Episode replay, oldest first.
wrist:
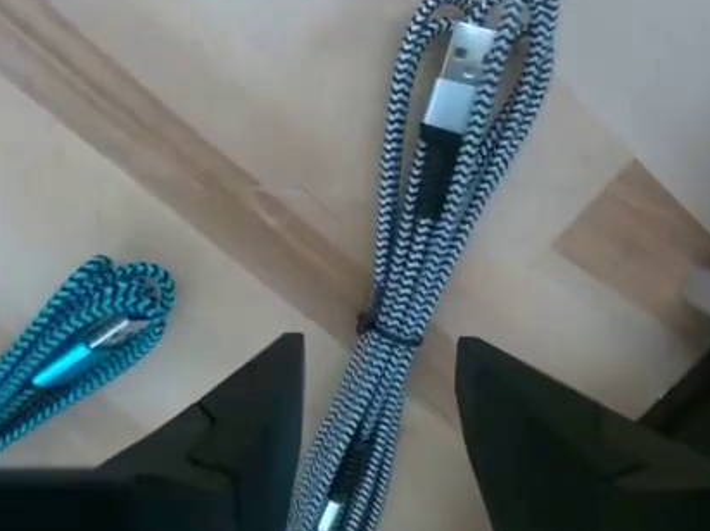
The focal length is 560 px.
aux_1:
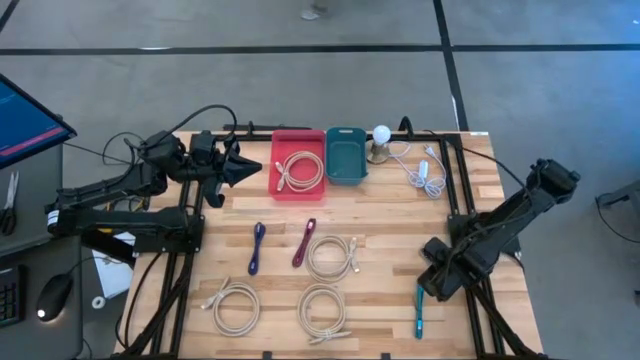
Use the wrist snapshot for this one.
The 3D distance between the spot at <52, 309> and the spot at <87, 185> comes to 1.3 inches.
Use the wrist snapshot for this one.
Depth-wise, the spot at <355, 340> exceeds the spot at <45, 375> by 1.1 inches.
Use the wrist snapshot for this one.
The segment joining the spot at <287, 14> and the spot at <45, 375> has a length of 4.1 inches.
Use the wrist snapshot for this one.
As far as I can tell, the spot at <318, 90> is 5.3 inches from the camera.
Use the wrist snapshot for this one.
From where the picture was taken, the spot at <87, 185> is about 5.5 inches away.
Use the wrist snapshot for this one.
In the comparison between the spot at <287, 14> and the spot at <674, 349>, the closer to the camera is the spot at <287, 14>.
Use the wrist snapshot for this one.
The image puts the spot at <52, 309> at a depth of 5.1 inches.
